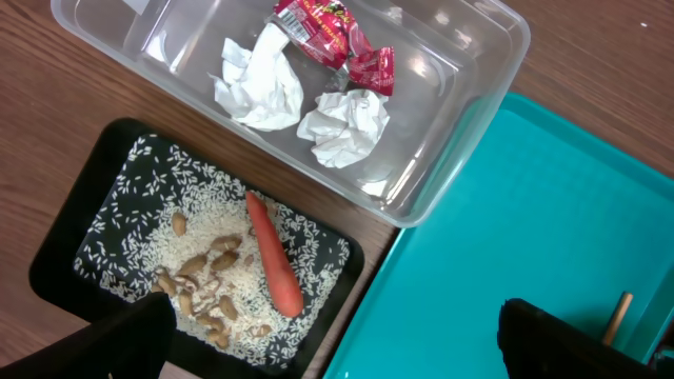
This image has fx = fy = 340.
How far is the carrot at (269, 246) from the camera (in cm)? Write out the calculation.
Actual size ≈ 12.6 cm
Endpoints: (252, 193), (293, 316)
Apparent size = sqrt((293 - 252)^2 + (316 - 193)^2) = 130 px
Distance from the camera = focal length * actual size / apparent size = 340 * 12.6 / 130 = 33.0 cm
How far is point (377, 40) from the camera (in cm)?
35.0
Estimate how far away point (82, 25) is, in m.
0.247
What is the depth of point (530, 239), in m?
0.367
